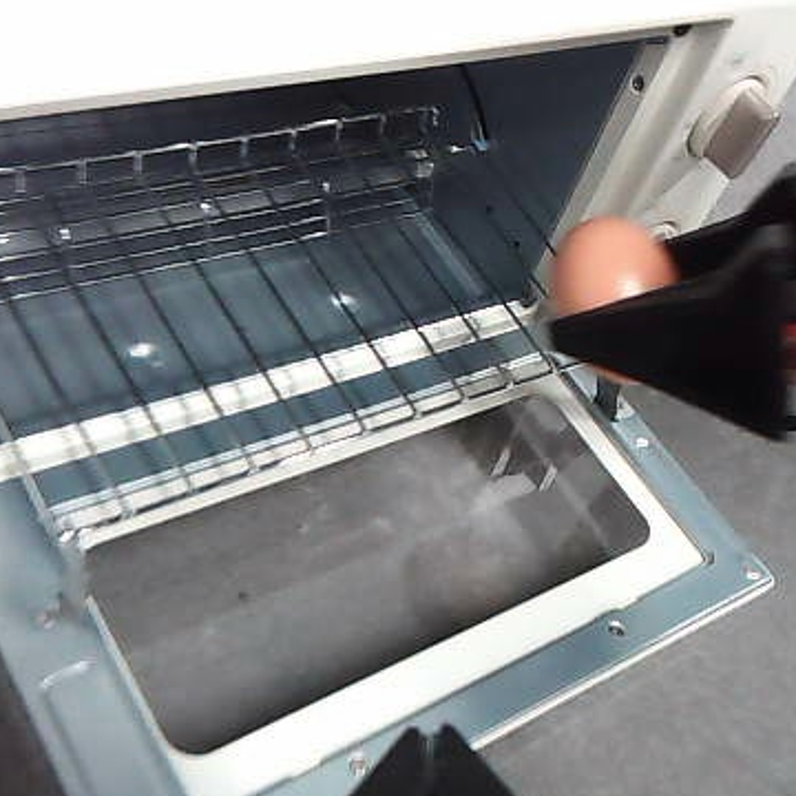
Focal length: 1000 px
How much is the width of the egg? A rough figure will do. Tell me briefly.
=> That'd be about 0.04 metres.
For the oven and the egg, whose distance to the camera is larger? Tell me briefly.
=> My answer is the oven.
